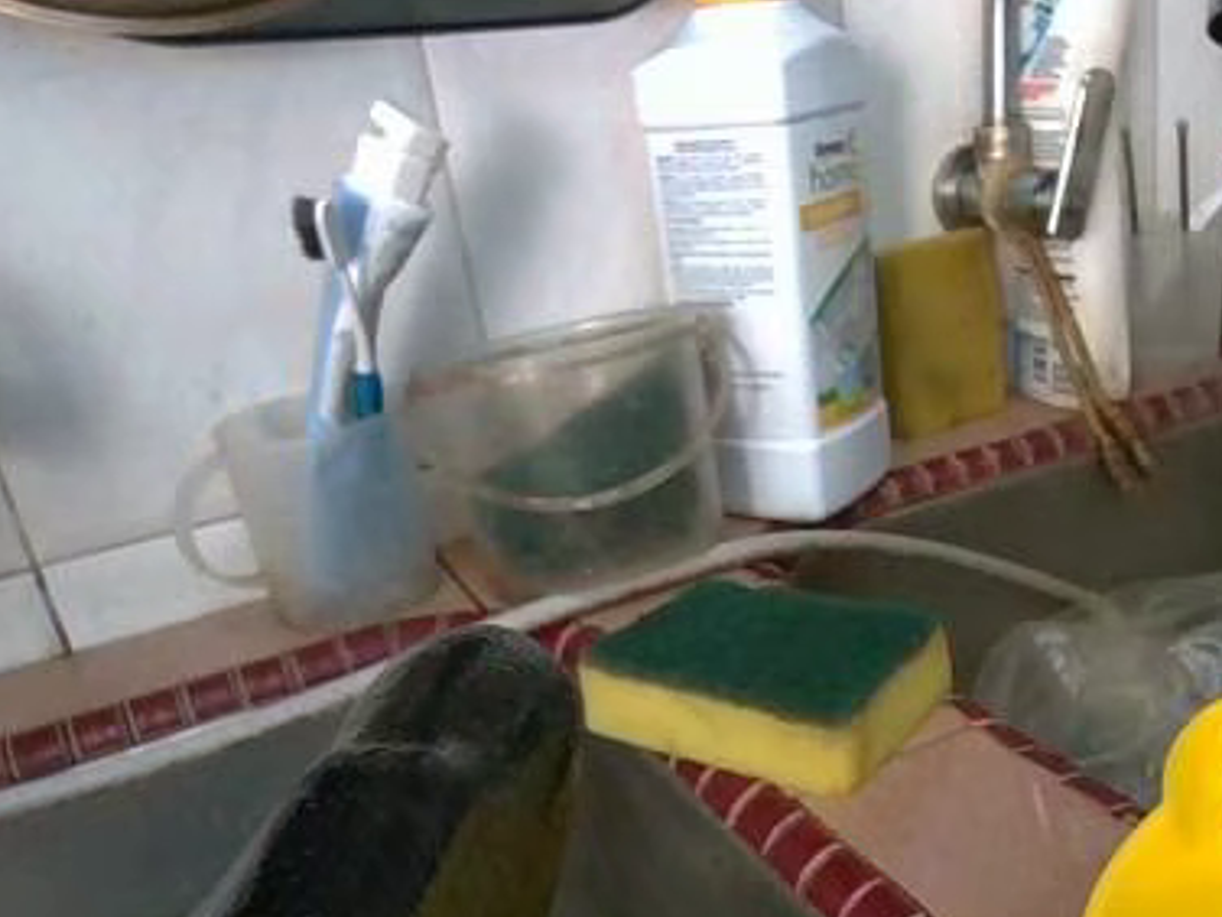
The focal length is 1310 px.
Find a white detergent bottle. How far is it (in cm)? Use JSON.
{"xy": [758, 216], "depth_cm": 49.7}
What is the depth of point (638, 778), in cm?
41.7
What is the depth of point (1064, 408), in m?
0.652
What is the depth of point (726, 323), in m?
0.522
